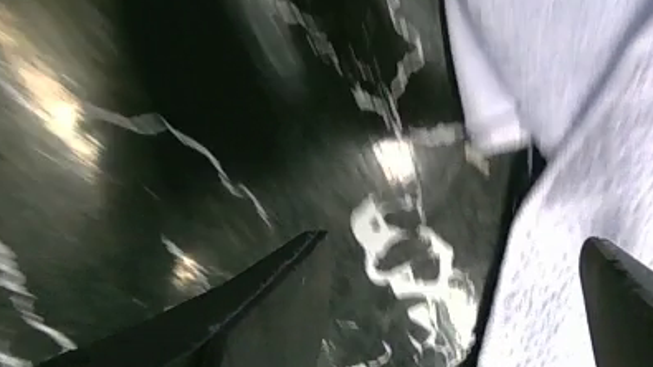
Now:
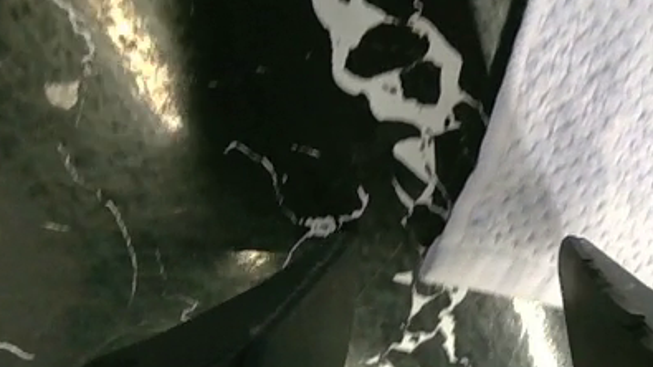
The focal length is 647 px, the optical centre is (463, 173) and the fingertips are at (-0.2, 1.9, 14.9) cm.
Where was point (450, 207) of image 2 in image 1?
[448, 344]
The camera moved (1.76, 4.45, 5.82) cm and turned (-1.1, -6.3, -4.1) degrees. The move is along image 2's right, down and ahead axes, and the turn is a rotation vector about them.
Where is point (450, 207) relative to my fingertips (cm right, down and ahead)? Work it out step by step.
Match in image 1: (448, 344)
Lens distortion: small
Corrected for the turn = (448, 344) rotated by (1.1, 6.3, 4.1) degrees = (507, 332)
Disparity in y = 332 - 207 = 125 px
Pixels from centre = 332 - 173 = 159 px
Depth = (focal length * move down - pixels from centre * move ahead) / disparity = (647 * 4.45 - 159 * 5.82) / 125 = (2879.15 - 925.38) / 125 = 1953.77 / 125 = 15.6 cm
Right of the camera = (x - centre x) * depth / focal length = (450 - 463) * 15.6 / 647 = -0.3 cm
Down from the camera = (y - centre y) * depth / focal length = (207 - 173) * 15.6 / 647 = 0.8 cm
Offset = (right, down, depth) - fingertips = (-0.3, 0.8, 15.6) - (-0.2, 1.9, 14.9) = (-0.1, -1.1, 0.7) cm
Between the fingers? maybe
